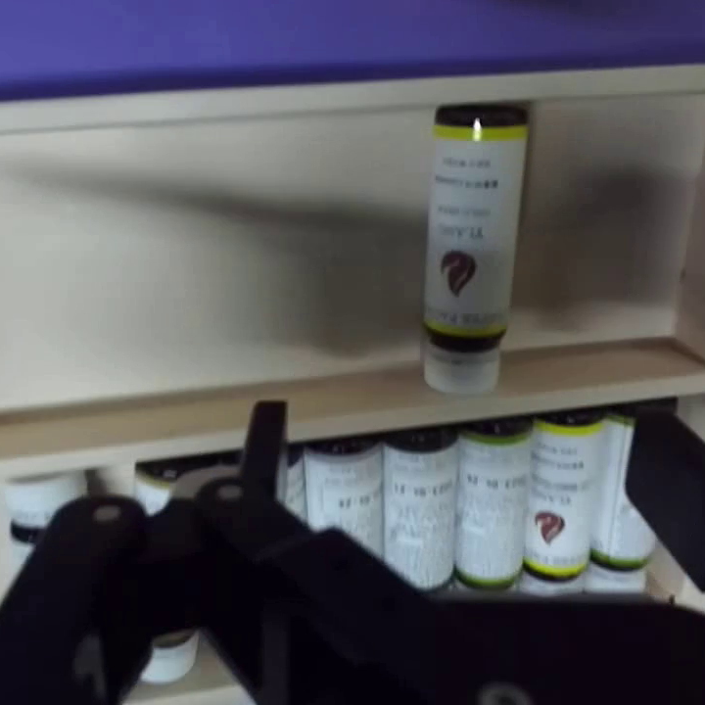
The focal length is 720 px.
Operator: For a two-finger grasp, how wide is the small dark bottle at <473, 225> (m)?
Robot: Maybe 0.024 m.
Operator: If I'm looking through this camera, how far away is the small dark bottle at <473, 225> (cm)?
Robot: 18.9 cm.
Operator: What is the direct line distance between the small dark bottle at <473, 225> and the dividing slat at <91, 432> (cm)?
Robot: It's about 12.1 cm.
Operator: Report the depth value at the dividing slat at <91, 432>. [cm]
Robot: About 20.6 cm.
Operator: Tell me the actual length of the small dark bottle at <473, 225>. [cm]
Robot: Somewhere around 8.0 cm.
